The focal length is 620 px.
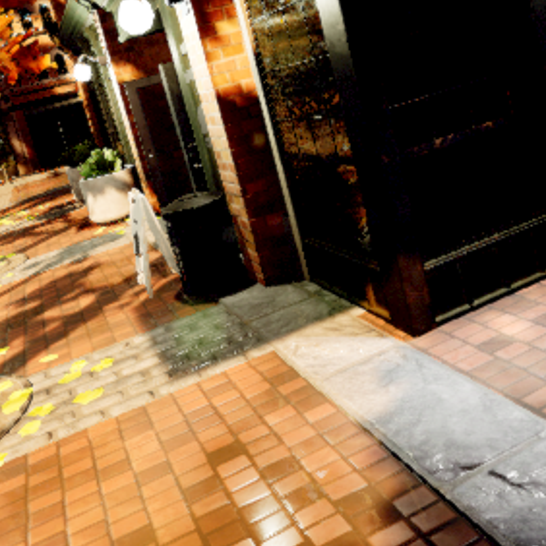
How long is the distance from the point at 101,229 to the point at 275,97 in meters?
6.26

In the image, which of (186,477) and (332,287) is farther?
(332,287)

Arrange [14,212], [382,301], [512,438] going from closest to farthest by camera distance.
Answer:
[512,438] → [382,301] → [14,212]

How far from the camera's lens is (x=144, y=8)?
482 centimetres

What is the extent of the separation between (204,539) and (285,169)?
122 inches

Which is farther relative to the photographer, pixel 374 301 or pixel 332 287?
pixel 332 287

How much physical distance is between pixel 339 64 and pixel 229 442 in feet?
7.60

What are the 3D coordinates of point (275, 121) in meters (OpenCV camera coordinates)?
(0.02, -1.30, 5.09)

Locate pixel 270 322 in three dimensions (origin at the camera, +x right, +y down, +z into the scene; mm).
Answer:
(-35, 352, 4977)

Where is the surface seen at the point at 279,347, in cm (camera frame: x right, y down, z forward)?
(4, 49, 452)

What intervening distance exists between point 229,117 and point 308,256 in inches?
55.3

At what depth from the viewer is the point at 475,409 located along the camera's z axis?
10.9 ft

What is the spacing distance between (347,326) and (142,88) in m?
6.42

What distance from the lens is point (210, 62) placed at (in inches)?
200

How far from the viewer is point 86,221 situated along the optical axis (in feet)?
38.8

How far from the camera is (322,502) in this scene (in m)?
2.98

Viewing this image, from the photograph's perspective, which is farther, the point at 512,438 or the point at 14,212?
the point at 14,212

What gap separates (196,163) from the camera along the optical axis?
24.3 feet

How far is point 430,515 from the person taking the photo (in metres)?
2.76

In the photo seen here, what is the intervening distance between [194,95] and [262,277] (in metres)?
2.17

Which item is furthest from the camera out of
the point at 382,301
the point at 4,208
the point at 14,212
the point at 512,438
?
the point at 4,208

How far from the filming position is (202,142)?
258 inches

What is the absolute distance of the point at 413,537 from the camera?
8.79 feet
